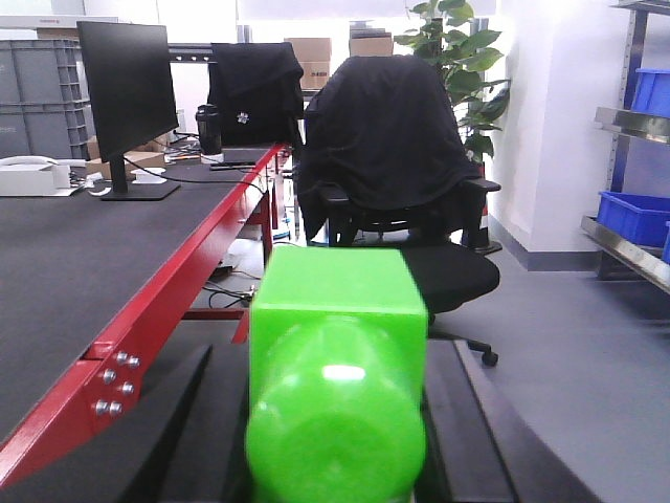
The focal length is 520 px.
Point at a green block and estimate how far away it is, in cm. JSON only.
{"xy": [337, 300], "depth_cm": 9.2}
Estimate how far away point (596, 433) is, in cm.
160.1
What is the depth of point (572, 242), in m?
2.65
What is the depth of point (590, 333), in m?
2.15
